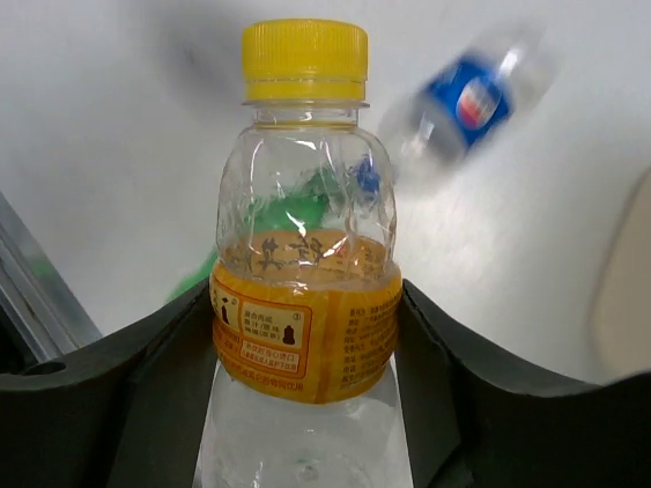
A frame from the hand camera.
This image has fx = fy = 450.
**Question:** How much is the width of the blue label at (x=467, y=89)?
**Answer:** 4.1 cm

**Question:** please estimate depth for the blue label at (x=467, y=89)
**Answer:** 30.2 cm

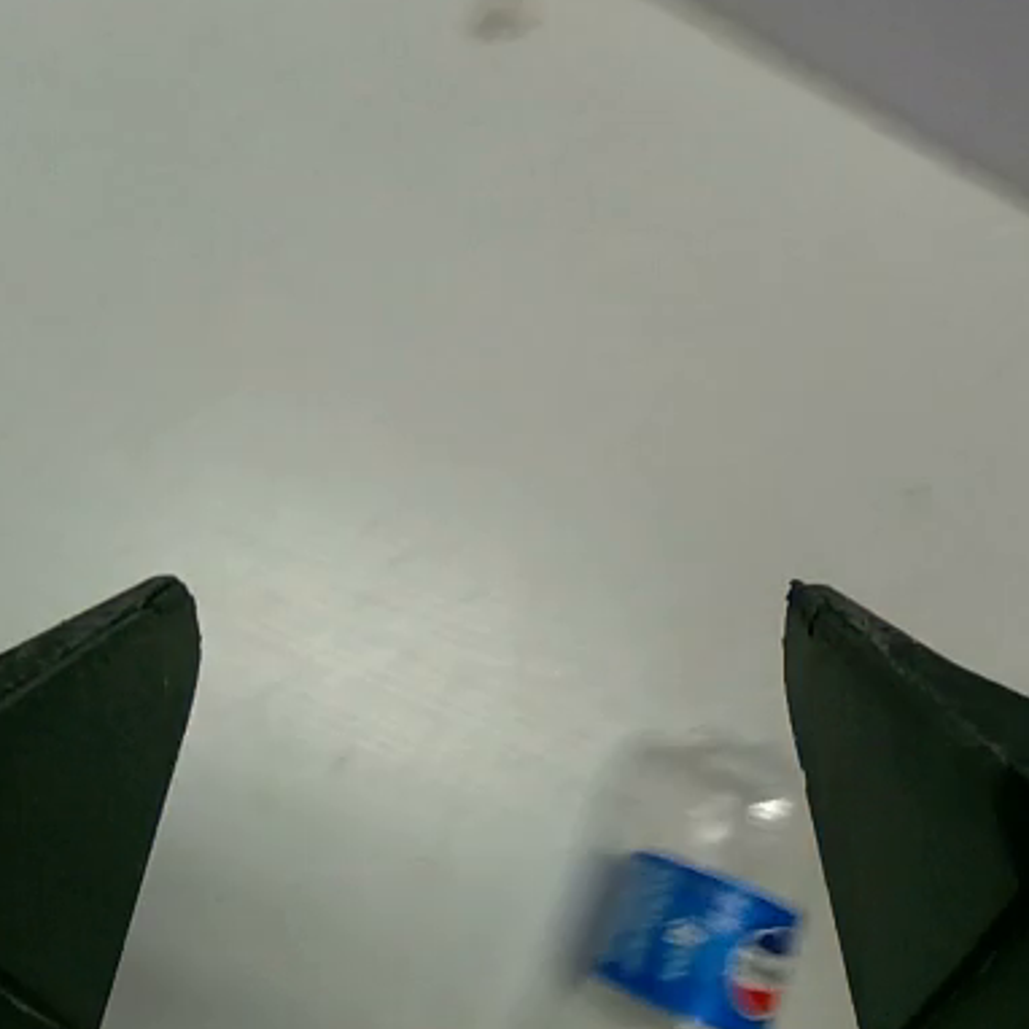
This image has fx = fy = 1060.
**Question:** please estimate depth for the blue label
**Answer:** 31.1 cm

